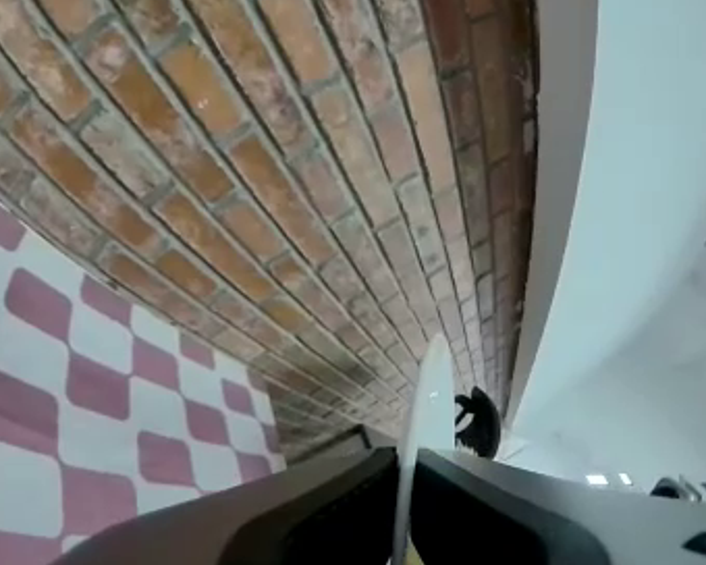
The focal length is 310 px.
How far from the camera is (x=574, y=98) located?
12.57 inches

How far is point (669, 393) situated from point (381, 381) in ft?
9.684

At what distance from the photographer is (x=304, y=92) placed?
1.119 feet

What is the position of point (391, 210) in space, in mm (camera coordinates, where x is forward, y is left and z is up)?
(508, -62, 119)

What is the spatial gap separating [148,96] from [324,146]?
21.4cm

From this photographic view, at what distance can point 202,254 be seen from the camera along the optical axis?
439 mm

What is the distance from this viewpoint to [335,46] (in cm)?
31.4

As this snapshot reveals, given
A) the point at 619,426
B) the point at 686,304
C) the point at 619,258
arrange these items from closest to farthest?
the point at 619,258, the point at 686,304, the point at 619,426

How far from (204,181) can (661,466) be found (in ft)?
11.247

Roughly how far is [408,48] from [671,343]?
129.29 inches

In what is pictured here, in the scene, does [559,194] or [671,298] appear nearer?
[559,194]

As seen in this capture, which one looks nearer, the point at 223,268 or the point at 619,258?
the point at 223,268

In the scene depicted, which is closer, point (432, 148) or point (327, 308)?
point (432, 148)

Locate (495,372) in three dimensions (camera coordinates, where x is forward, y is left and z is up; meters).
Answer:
(1.366, -0.673, -0.435)

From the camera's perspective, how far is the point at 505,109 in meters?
0.430

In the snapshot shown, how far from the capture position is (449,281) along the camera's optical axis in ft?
2.317

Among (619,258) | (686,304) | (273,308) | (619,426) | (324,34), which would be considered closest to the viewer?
(324,34)

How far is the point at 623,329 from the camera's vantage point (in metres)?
1.606

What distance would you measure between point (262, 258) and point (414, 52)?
0.356 meters

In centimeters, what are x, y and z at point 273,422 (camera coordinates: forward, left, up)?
(60.7, 16.8, -28.3)

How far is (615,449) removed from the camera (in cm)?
193.2

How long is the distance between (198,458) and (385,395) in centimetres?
74.1

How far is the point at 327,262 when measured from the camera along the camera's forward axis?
53.6cm
